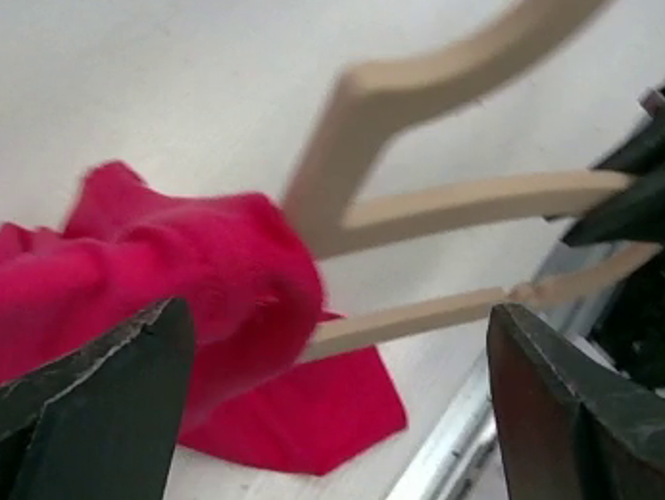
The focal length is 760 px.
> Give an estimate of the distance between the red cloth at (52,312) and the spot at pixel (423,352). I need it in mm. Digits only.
341
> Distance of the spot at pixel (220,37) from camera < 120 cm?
yes
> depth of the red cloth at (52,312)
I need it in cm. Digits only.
16.2
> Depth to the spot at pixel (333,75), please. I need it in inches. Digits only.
19.8
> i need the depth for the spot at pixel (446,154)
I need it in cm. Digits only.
51.8
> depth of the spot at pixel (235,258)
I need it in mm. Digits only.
167
